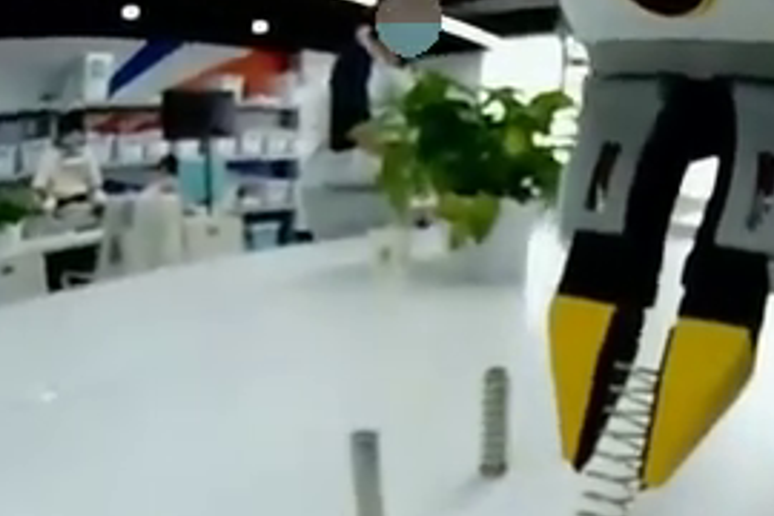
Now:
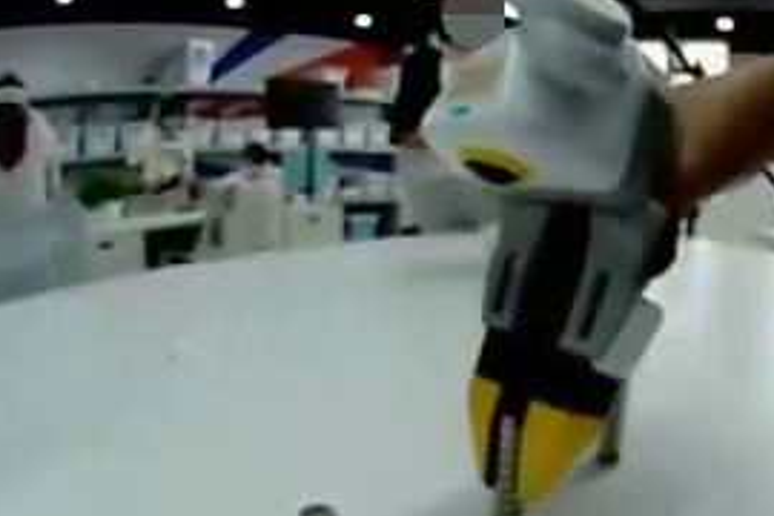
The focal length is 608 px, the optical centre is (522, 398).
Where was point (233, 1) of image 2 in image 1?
[129, 12]
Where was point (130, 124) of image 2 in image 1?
[30, 143]
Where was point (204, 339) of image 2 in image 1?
[91, 365]
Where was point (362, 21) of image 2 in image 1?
[259, 27]
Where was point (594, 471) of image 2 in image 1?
[484, 480]
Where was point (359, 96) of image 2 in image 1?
[256, 103]
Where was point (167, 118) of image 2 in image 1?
[67, 135]
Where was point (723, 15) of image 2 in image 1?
hidden
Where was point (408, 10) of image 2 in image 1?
[304, 14]
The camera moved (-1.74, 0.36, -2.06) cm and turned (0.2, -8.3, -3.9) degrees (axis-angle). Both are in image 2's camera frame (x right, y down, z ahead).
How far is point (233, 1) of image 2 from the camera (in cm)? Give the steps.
Match in image 1: (129, 12)
Lens distortion: too large to triangulate
Depth by eye ≈ 370.2 cm
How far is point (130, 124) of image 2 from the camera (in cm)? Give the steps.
Match in image 1: (30, 143)
Lens distortion: too large to triangulate
Depth by eye ≈ 343.1 cm
